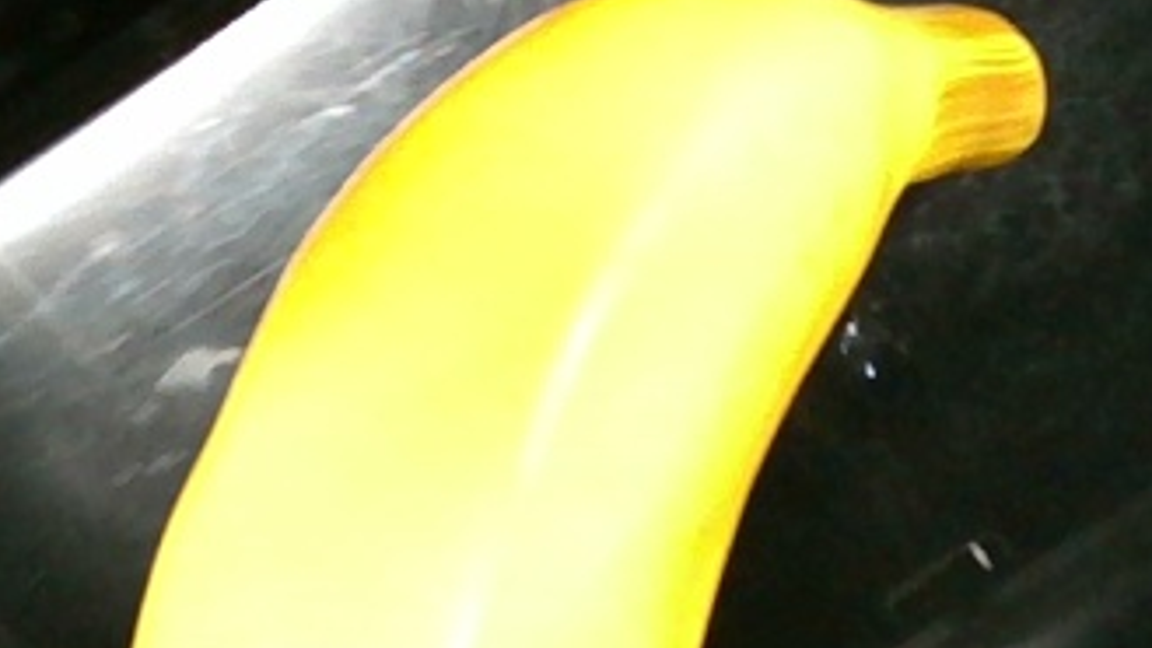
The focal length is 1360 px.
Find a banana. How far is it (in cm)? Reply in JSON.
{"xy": [512, 516], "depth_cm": 9.5}
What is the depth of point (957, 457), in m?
0.22
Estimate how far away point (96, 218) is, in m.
0.21
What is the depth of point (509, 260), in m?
0.10
